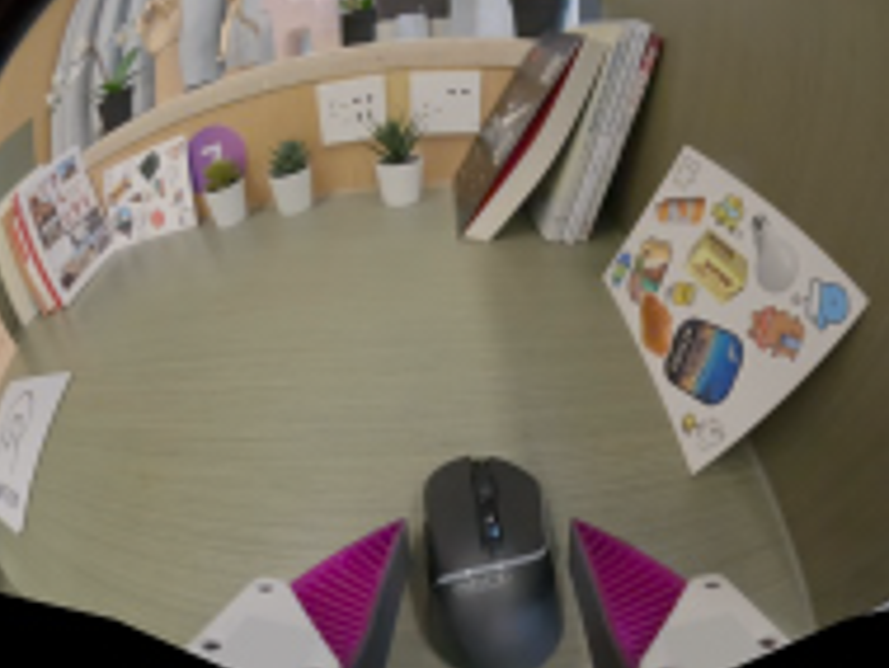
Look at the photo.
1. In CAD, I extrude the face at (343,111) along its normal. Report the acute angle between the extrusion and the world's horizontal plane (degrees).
around 3 degrees
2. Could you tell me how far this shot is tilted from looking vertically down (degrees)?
around 49 degrees
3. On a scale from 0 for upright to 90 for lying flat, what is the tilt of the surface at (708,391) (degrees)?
around 23 degrees
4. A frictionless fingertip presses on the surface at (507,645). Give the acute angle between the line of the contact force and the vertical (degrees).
around 44 degrees
